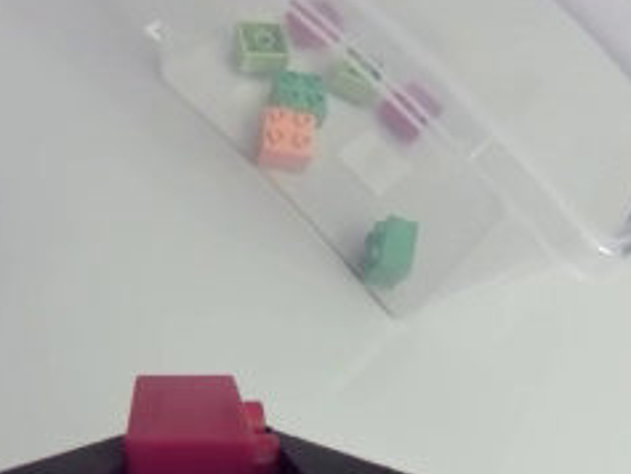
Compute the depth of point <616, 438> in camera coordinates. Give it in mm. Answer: 379
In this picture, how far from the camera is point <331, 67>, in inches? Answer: 9.9
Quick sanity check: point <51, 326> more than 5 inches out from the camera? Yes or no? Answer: Yes
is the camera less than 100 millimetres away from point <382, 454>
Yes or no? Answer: No
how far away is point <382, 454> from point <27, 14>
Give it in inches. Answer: 14.6
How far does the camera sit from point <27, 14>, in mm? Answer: 374
